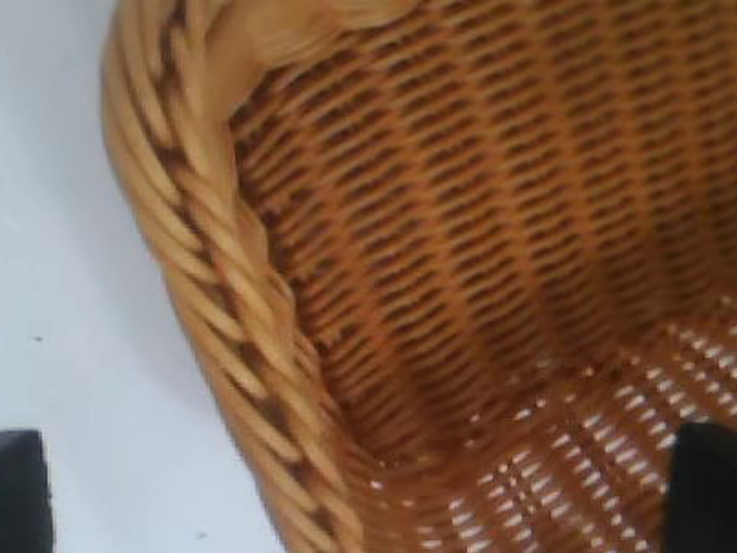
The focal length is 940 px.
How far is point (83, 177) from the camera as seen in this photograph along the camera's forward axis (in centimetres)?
24.0

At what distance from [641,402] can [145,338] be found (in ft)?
0.495

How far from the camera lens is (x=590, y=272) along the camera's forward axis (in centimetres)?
29.6

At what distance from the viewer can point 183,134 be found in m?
0.168

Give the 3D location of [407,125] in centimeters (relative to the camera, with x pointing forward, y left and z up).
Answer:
(25.7, -1.1, 4.1)

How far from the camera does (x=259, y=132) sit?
0.248 m

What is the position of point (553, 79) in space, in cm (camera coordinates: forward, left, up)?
(27.2, -5.3, 5.7)

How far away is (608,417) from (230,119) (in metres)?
0.145

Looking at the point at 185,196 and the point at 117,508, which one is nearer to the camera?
the point at 185,196

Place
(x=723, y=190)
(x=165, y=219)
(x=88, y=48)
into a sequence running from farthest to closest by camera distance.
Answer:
(x=723, y=190) > (x=88, y=48) > (x=165, y=219)

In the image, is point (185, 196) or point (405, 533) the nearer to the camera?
point (185, 196)

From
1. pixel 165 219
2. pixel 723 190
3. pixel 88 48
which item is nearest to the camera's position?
pixel 165 219

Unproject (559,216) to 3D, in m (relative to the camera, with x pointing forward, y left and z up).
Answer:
(0.285, -0.058, 0.018)

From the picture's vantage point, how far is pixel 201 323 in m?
0.172

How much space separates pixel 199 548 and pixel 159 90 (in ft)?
0.513

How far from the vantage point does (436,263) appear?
271mm

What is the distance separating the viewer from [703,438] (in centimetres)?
11.3

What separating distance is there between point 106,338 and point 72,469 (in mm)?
37

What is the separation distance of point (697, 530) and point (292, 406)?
84 millimetres

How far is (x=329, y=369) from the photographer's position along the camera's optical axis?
0.269 metres

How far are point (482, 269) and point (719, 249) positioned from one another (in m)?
0.091

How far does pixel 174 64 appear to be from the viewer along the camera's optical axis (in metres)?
0.171
